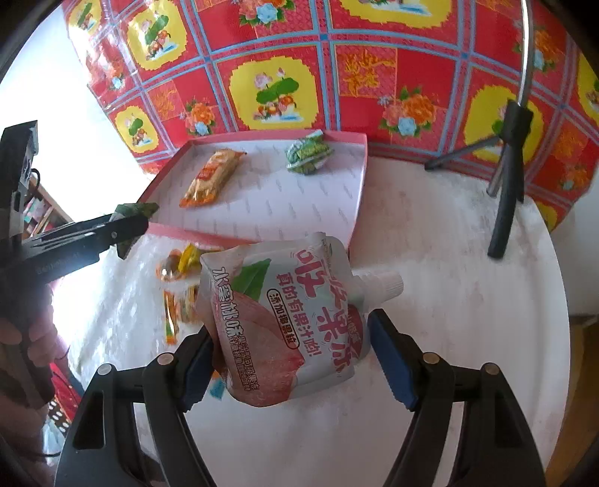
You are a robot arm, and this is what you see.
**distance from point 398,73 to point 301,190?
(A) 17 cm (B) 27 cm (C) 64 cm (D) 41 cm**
(A)

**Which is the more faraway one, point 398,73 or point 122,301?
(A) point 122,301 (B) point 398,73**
(A)

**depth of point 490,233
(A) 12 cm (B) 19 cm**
(B)

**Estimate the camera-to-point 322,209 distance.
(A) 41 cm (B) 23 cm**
(B)

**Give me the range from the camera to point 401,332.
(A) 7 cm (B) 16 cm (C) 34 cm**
(B)

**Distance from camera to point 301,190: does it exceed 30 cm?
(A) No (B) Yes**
(A)

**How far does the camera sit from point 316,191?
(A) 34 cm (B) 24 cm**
(B)

